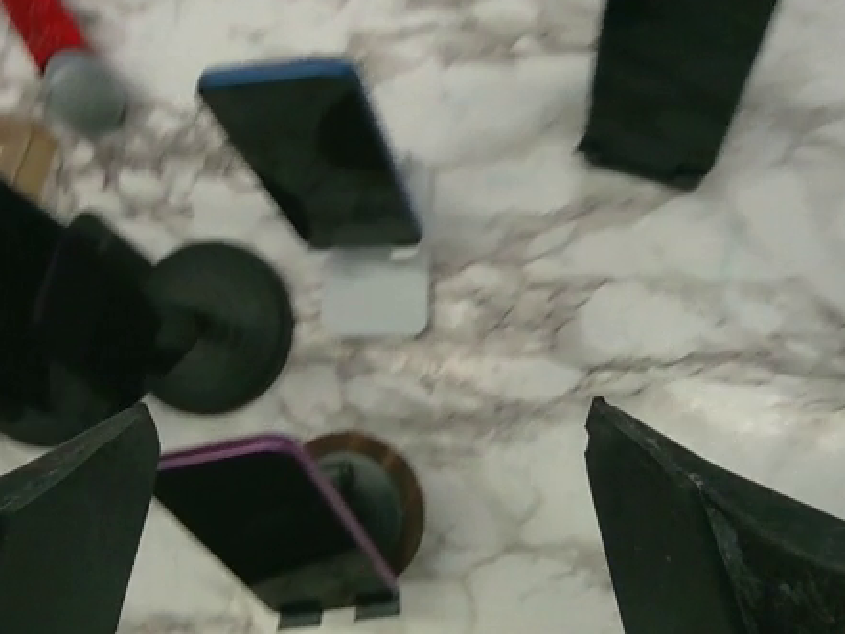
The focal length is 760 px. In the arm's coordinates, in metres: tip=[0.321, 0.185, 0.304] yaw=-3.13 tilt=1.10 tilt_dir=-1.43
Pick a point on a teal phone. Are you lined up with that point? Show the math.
Teal phone: pixel (683, 43)
Spot straight below the gripper: (516, 462)
Error right in the image ≈ 0.094 m
Error up in the image ≈ 0.180 m
Image right, in the arm's axes = (cos(yaw), sin(yaw)) = (cos(-3.13), sin(-3.13)) = (-1.000, -0.012)
Image up, in the arm's axes = (-sin(yaw), cos(yaw)) = (0.012, -1.000)
Move = error right · image right + error up · image up = 0.094 · (-1.000, -0.012) + 0.180 · (0.012, -1.000) = (-0.092, -0.181) m
Target = tip + move = (0.321, 0.185) + (-0.092, -0.181) = (0.229, 0.004) m
Distance to move = √((-0.092)² + (-0.181)²) = 0.203 m
Lined up (within 0.02 m)? 0.203 ≥ 0.02, so no
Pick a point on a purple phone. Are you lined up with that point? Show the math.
Purple phone: pixel (271, 521)
Spot straight below the gripper: (516, 462)
Error right in the image ≈ -0.095 m
Error up in the image ≈ -0.027 m
Image right, in the arm's axes = (cos(yaw), sin(yaw)) = (cos(-3.13), sin(-3.13)) = (-1.000, -0.012)
Image up, in the arm's axes = (-sin(yaw), cos(yaw)) = (0.012, -1.000)
Move = error right · image right + error up · image up = -0.095 · (-1.000, -0.012) + (-0.027) · (0.012, -1.000) = (0.095, 0.028) m
Target = tip + move = (0.321, 0.185) + (0.095, 0.028) = (0.416, 0.213) m
Distance to move = √(0.095² + 0.028²) = 0.099 m
Lined up (within 0.02 m)? 0.099 ≥ 0.02, so no
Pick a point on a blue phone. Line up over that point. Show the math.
Blue phone: pixel (309, 150)
Spot straight below the gripper: (516, 462)
Error right in the image ≈ -0.073 m
Error up in the image ≈ 0.137 m
Image right, in the arm's axes = (cos(yaw), sin(yaw)) = (cos(-3.13), sin(-3.13)) = (-1.000, -0.012)
Image up, in the arm's axes = (-sin(yaw), cos(yaw)) = (0.012, -1.000)
Move = error right · image right + error up · image up = -0.073 · (-1.000, -0.012) + 0.137 · (0.012, -1.000) = (0.075, -0.136) m
Target = tip + move = (0.321, 0.185) + (0.075, -0.136) = (0.396, 0.049) m
Distance to move = √(0.075² + (-0.136)²) = 0.155 m
Lined up to begin with (within 0.02 m)? 0.155 ≥ 0.02, so no
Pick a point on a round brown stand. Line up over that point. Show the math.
Round brown stand: pixel (378, 502)
Spot straight below the gripper: (516, 462)
Error right in the image ≈ -0.077 m
Error up in the image ≈ -0.021 m
Image right, in the arm's axes = (cos(yaw), sin(yaw)) = (cos(-3.13), sin(-3.13)) = (-1.000, -0.012)
Image up, in the arm's axes = (-sin(yaw), cos(yaw)) = (0.012, -1.000)
Move = error right · image right + error up · image up = -0.077 · (-1.000, -0.012) + (-0.021) · (0.012, -1.000) = (0.077, 0.022) m
Target = tip + move = (0.321, 0.185) + (0.077, 0.022) = (0.398, 0.207) m
Distance to move = √(0.077² + 0.022²) = 0.080 m
Lined up to begin with (within 0.02 m)? 0.080 ≥ 0.02, so no
